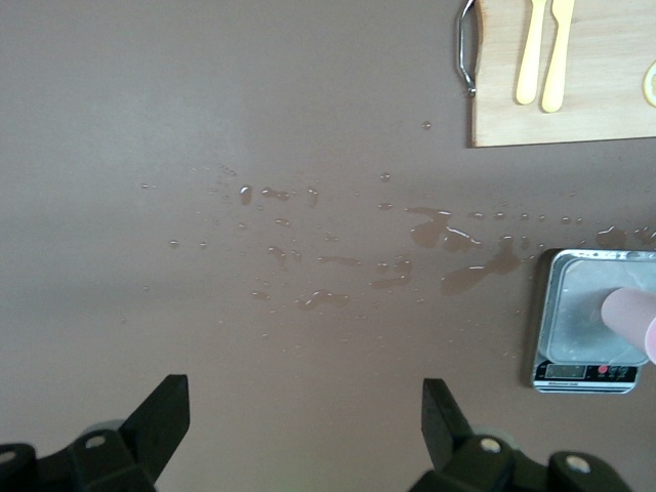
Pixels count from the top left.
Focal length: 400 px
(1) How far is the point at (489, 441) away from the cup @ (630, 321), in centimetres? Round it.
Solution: 45 cm
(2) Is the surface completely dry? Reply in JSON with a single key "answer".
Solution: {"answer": "no"}
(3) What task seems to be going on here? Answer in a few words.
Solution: Possibly cleaning up a spill
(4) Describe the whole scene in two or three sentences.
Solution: A smooth grey-brown surface has drops and small puddles of clear liquid scattered across its middle. A wooden board with pale yellow utensils sits at the top right, and a digital scale with a pink cup on it is at the right edge. Two black gripper fingers show at the bottom.
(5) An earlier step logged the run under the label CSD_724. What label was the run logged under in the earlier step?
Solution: The run was logged under the label CSD_724.
